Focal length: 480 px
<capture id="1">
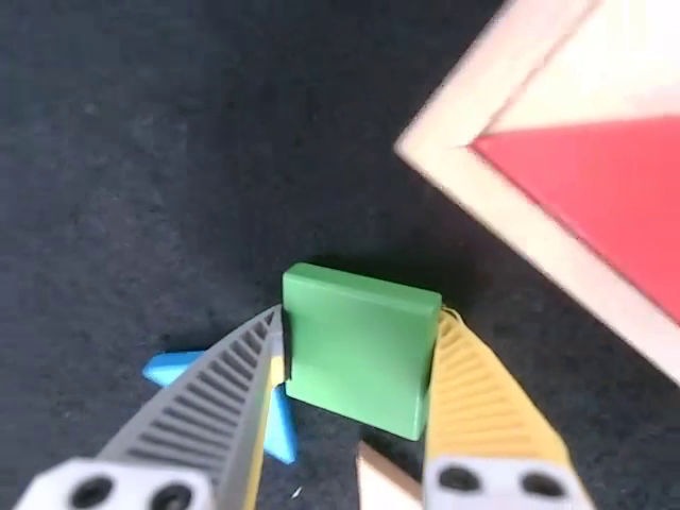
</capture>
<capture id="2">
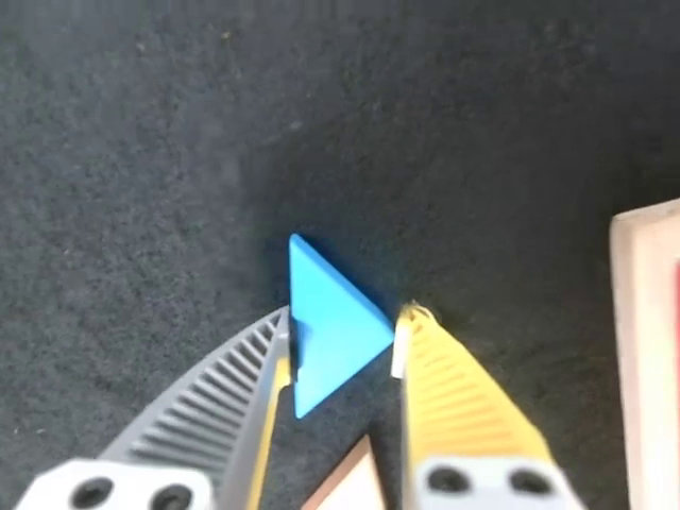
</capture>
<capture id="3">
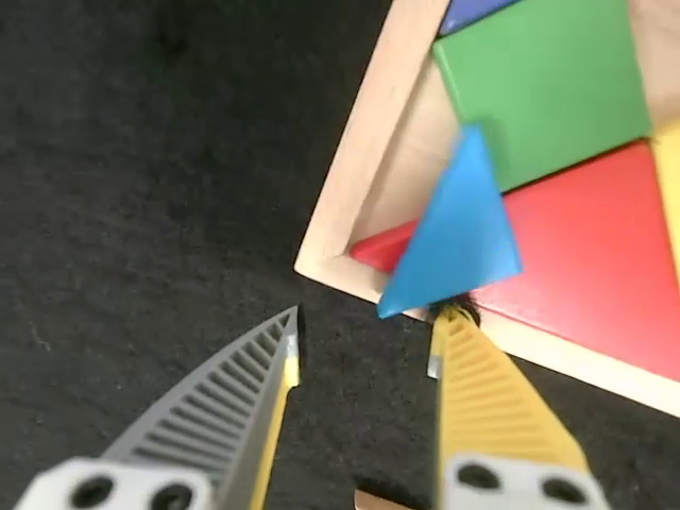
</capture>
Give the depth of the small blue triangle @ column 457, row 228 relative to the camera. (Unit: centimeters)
~10.3 cm
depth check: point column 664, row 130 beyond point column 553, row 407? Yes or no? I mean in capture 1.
no
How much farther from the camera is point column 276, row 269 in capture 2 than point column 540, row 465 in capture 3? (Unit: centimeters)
2.8 cm
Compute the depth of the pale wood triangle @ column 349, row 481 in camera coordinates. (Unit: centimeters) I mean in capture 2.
~12.1 cm
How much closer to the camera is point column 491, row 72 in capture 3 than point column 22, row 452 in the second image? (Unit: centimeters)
2.4 cm
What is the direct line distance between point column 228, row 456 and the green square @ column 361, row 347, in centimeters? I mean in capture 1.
~4.0 cm
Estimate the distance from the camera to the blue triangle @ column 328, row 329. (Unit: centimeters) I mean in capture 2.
~10.8 cm
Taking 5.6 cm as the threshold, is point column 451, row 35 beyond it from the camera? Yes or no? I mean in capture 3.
yes
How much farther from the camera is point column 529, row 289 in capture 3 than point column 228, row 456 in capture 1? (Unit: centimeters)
3.5 cm
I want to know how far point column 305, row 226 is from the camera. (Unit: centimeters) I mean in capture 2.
~9.9 cm
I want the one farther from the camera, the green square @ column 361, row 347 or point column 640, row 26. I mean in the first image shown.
the green square @ column 361, row 347
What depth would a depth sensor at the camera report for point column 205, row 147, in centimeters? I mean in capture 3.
~11.1 cm
